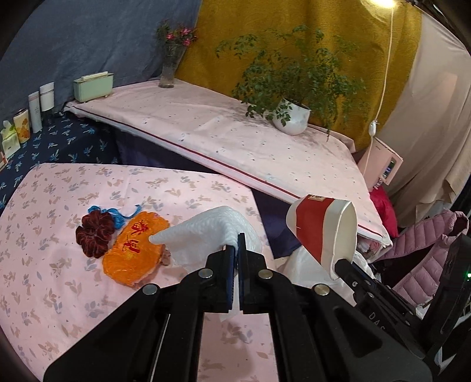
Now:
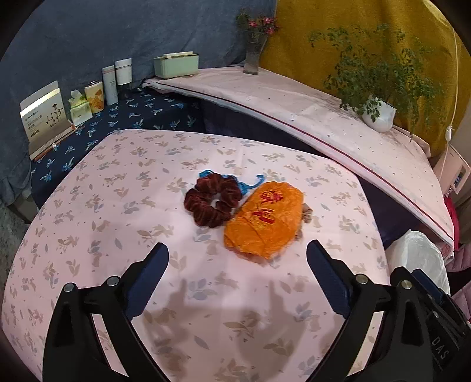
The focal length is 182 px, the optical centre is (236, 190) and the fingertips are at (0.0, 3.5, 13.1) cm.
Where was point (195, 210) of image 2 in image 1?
[82, 244]
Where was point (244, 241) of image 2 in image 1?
[113, 271]
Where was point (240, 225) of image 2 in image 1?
[113, 255]
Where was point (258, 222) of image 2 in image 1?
[128, 252]
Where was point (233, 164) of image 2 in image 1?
[118, 195]
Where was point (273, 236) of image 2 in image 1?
[138, 265]
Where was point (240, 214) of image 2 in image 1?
[116, 245]
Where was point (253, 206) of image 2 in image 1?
[125, 237]
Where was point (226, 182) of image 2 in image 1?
[102, 219]
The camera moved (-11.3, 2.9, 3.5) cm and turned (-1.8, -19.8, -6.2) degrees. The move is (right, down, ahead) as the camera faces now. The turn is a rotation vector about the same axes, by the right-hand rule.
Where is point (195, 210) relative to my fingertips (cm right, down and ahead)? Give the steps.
Same point in image 1: (82, 244)
Lens distortion: too large to triangulate
Estimated depth ≈ 23.5 cm
Right of the camera = (x - centre x) * depth / focal length = (195 - 236) * 23.5 / 182 = -5.3 cm
Down from the camera = (y - centre y) * depth / focal length = (210 - 190) * 23.5 / 182 = 2.6 cm
From the fingertips = (right, down, depth) - fingertips = (-5.3, 2.6, 23.5) - (0.0, 3.5, 13.1) = (-5.3, -0.9, 10.4) cm
Would the fingertips close on that exact spot? no
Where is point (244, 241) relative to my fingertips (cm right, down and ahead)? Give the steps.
Same point in image 1: (113, 271)
Lens distortion: too large to triangulate
Estimated depth ≈ 20.3 cm
Right of the camera ≈ 1.0 cm
Down from the camera ≈ 5.9 cm
From the fingertips = (right, down, depth) - fingertips = (1.0, 5.9, 20.3) - (0.0, 3.5, 13.1) = (1.0, 2.4, 7.2) cm
Would the fingertips close on that exact spot? no
